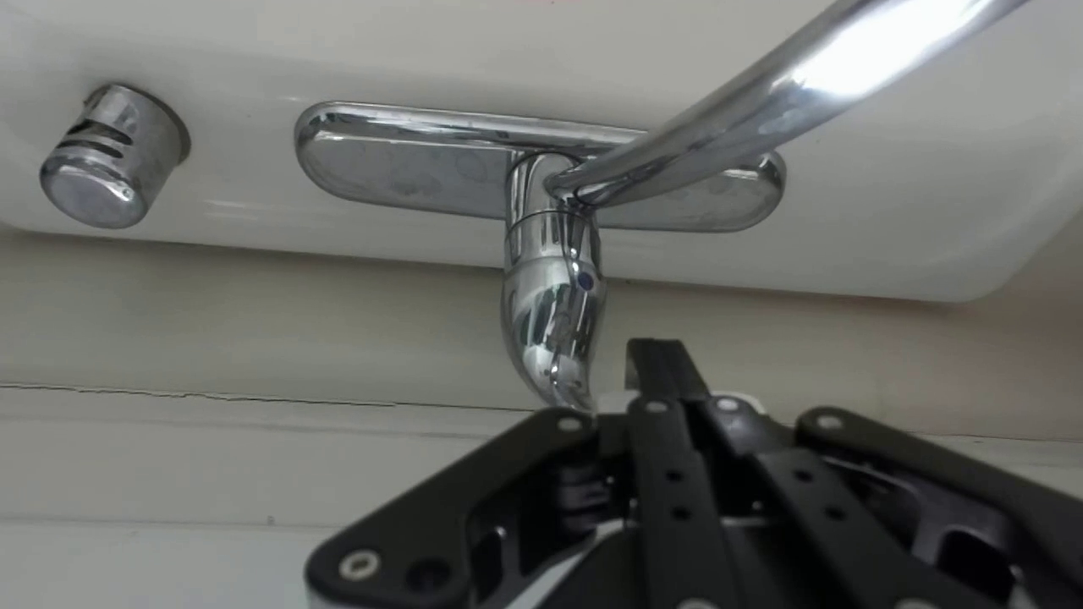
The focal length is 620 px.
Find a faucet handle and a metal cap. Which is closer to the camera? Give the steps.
Faucet handle: pixel (553, 334), depth: about 24.0 cm
Metal cap: pixel (114, 160), depth: about 27.7 cm
Comparison: 24.0 < 27.7
Closer: faucet handle
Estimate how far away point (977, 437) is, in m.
0.414
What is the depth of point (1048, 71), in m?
0.303
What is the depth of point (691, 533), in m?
0.084
